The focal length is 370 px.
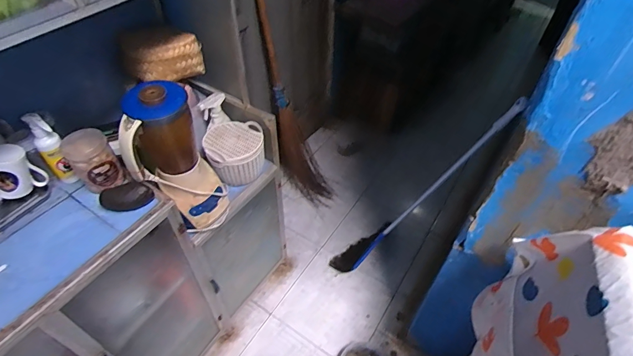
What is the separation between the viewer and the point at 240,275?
53.17 inches

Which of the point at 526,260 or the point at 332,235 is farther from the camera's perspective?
the point at 332,235

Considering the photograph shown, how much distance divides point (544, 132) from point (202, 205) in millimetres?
825

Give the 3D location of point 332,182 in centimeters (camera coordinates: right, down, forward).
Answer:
(9.2, 2.4, 212.0)

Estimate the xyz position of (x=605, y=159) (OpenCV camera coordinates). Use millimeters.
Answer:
(471, -29, 596)

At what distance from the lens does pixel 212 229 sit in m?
1.063

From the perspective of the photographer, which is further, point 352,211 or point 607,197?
point 352,211

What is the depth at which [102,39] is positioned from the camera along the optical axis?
78.7cm

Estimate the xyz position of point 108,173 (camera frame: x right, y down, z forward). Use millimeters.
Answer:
(-495, -10, 871)

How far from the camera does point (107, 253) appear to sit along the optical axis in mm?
785

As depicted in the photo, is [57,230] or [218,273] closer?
[57,230]

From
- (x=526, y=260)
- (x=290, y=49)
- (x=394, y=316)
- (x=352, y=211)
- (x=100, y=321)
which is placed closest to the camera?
(x=526, y=260)

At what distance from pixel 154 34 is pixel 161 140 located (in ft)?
1.013

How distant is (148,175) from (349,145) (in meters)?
1.470

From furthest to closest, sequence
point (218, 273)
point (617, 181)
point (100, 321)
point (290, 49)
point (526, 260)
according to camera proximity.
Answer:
point (290, 49) > point (218, 273) > point (100, 321) > point (526, 260) > point (617, 181)

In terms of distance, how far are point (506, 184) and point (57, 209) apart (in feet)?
3.310

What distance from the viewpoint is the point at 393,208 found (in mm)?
1898

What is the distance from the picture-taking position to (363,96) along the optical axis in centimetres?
227.4

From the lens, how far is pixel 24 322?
2.266 feet

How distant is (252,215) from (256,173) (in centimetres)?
16.6

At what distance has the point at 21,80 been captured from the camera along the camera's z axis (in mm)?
762

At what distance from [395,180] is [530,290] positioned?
133.5 centimetres

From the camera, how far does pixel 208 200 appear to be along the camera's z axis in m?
1.025
